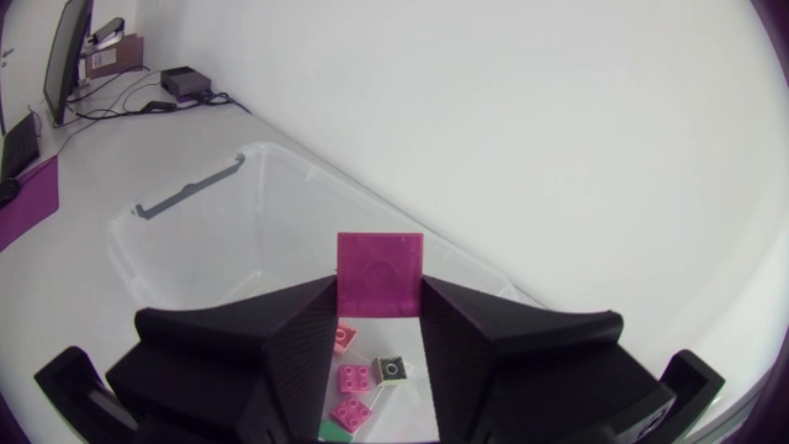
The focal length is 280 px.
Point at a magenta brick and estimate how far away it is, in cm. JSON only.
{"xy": [381, 274], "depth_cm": 9.9}
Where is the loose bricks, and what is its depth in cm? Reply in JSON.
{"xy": [358, 382], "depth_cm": 25.7}
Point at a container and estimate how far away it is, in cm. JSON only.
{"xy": [185, 196], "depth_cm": 20.0}
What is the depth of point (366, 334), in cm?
31.3
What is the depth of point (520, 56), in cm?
34.2
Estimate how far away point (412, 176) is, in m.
0.531
